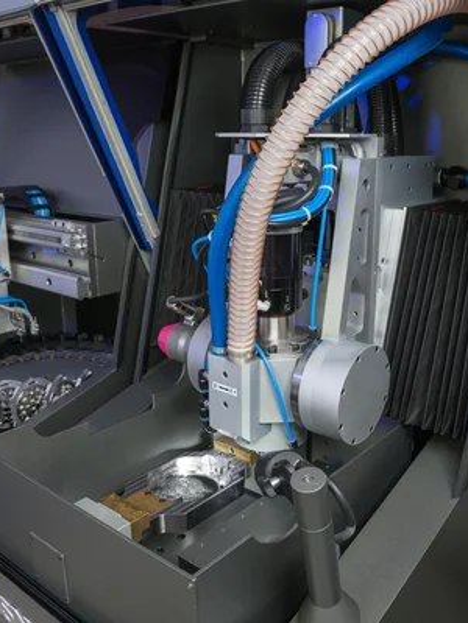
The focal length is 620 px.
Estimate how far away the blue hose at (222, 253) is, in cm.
85.2
